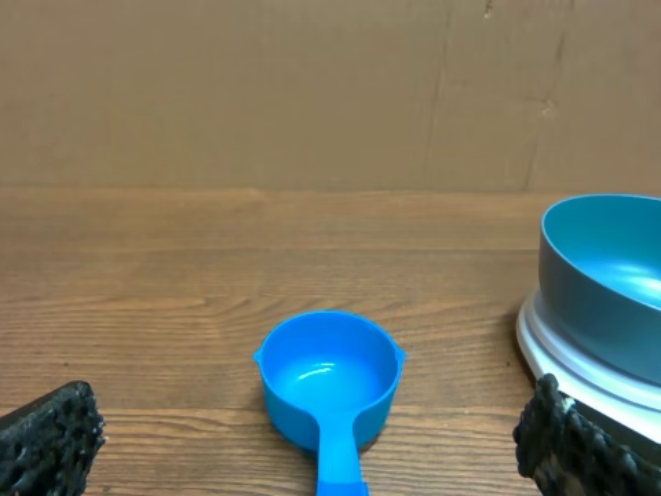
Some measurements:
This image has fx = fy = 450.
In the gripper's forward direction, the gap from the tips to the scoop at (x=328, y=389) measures 16.3 cm.
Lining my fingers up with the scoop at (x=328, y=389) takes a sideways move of 0.7 cm to the right.
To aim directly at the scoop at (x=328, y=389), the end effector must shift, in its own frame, down.
